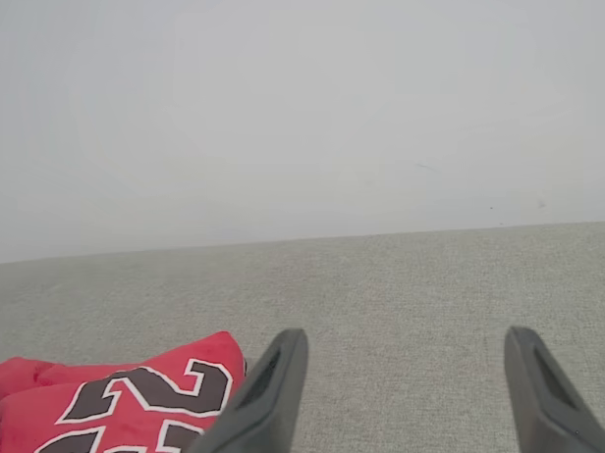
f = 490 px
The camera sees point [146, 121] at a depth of 0.694 m.
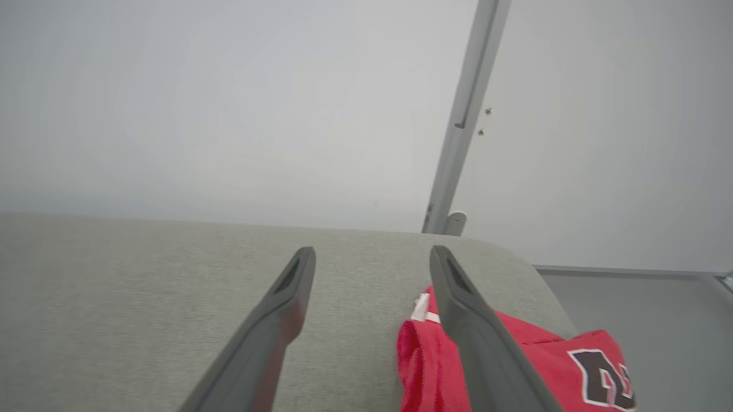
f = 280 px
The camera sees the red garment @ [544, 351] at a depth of 0.240 m.
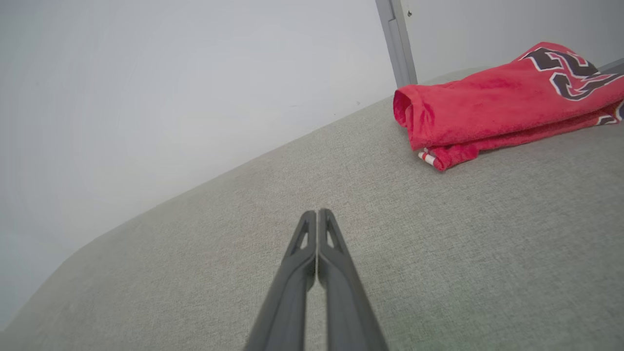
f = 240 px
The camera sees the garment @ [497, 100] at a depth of 0.231 m.
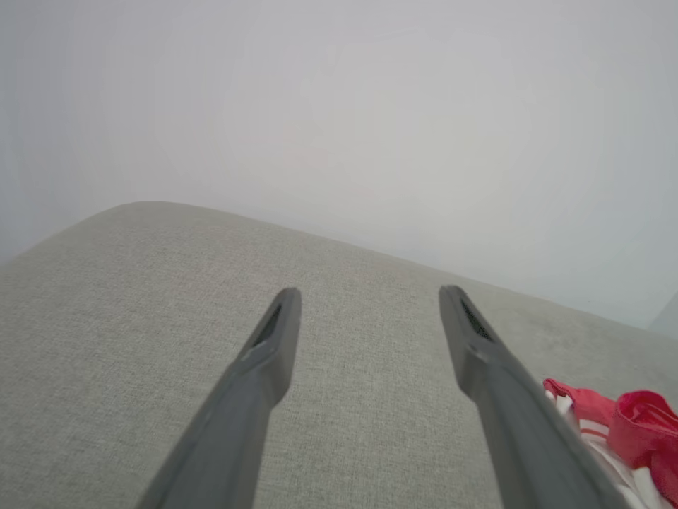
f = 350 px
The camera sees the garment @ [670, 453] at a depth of 0.194 m.
